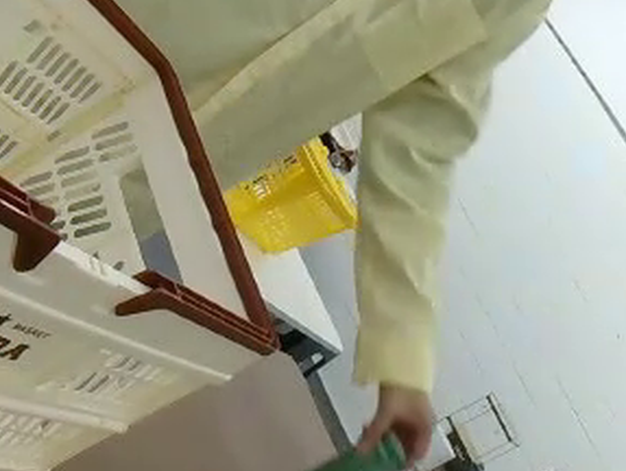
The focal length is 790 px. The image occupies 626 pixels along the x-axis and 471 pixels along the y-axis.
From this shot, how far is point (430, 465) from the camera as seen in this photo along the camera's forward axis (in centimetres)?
274.0

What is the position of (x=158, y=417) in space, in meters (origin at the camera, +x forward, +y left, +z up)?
(0.748, 0.154, -0.173)

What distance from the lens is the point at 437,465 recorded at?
2788mm

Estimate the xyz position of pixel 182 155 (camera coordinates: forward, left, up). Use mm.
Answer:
(549, 92, 56)

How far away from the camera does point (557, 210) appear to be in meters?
4.566

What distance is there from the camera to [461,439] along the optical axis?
120.76 inches

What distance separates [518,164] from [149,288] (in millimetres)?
4568

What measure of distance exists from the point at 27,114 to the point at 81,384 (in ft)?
0.820

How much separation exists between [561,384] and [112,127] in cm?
421.8

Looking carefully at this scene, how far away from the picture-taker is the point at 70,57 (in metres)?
0.538

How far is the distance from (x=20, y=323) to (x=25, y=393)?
0.077 m

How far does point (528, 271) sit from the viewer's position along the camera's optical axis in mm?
4568

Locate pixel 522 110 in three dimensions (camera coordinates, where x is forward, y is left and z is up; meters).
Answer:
(4.760, -1.276, 0.798)

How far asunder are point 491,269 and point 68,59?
14.170ft

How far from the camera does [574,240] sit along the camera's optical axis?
448.8 centimetres

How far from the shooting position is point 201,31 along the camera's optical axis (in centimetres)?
84.8

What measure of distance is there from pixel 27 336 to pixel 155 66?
0.286 meters

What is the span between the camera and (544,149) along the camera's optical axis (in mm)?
4657
